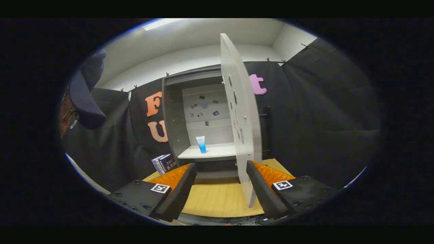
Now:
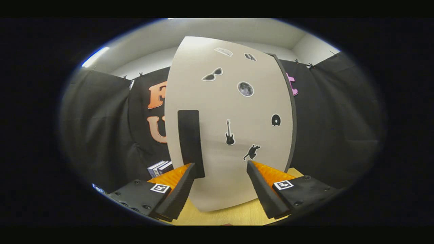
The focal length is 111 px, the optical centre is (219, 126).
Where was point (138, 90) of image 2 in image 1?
[136, 100]
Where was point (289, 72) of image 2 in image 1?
[257, 72]
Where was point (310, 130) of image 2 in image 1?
[283, 122]
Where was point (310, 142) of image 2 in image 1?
[284, 133]
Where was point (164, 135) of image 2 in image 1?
[162, 135]
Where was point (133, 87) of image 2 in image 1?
[131, 98]
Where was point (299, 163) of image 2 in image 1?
[276, 152]
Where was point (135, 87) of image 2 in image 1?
[133, 98]
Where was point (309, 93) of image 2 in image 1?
[279, 90]
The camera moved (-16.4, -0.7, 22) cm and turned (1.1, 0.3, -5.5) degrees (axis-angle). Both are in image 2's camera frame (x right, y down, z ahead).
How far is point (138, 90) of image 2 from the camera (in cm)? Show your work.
Match in image 1: (136, 100)
Lens distortion: too large to triangulate
Depth ≈ 88.1 cm
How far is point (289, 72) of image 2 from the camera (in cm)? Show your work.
Match in image 1: (257, 72)
Lens distortion: too large to triangulate
Depth ≈ 71.6 cm
